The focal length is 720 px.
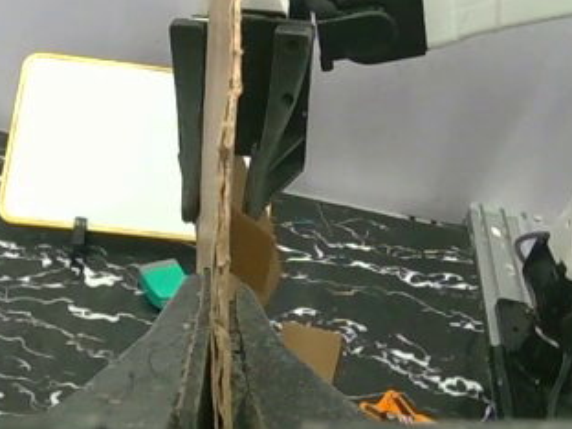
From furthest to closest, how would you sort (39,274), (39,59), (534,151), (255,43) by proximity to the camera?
(534,151), (39,59), (39,274), (255,43)

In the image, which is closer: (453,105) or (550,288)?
(550,288)

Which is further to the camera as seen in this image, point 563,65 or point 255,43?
point 563,65

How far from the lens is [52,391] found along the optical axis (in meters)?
0.621

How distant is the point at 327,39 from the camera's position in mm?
476

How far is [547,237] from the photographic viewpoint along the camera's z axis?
695 mm

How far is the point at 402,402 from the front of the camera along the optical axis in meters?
0.671

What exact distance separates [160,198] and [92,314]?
6.18 inches

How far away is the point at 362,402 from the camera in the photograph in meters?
0.680

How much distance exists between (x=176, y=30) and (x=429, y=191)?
596 mm

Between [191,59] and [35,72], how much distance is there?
17.01 inches

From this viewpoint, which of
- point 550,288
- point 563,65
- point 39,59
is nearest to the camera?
point 550,288

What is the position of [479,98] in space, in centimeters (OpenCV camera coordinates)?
(23.5, -14.3, 89.9)

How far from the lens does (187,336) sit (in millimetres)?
107

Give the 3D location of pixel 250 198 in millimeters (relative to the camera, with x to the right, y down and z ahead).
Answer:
(-22, -9, 432)

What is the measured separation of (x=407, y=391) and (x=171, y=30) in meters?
0.425

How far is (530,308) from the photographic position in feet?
2.642

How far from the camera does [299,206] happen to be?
3.032 feet

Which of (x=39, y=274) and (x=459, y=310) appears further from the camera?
(x=459, y=310)

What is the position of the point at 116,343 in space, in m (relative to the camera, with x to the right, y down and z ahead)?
(-0.163, 0.124, 0.680)

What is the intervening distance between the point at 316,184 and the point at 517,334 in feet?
1.046

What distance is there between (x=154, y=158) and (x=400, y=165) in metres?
0.334

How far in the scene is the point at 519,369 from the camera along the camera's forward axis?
737 millimetres
